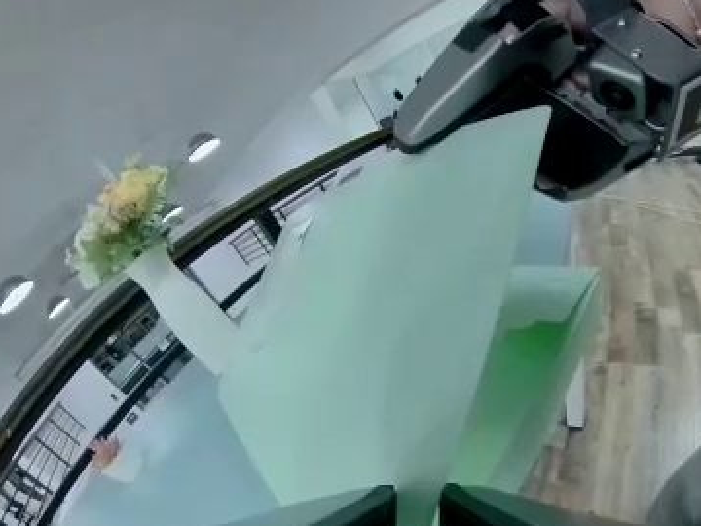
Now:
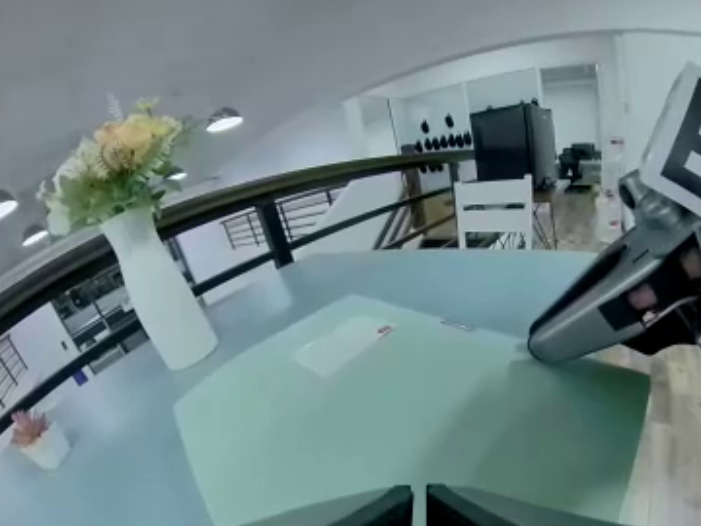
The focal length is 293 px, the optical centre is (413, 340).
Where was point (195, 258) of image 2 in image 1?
[212, 280]
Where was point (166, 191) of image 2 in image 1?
[171, 228]
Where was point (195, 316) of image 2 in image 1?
[226, 325]
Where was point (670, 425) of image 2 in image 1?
out of view
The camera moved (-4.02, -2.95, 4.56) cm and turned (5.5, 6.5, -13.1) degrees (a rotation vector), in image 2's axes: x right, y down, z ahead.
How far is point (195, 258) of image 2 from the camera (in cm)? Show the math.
Same point in image 1: (212, 280)
Lens distortion: too large to triangulate
Depth by eye ≈ 493.0 cm
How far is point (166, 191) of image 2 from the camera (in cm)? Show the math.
Same point in image 1: (171, 228)
Lens distortion: too large to triangulate
Depth by eye ≈ 32.2 cm
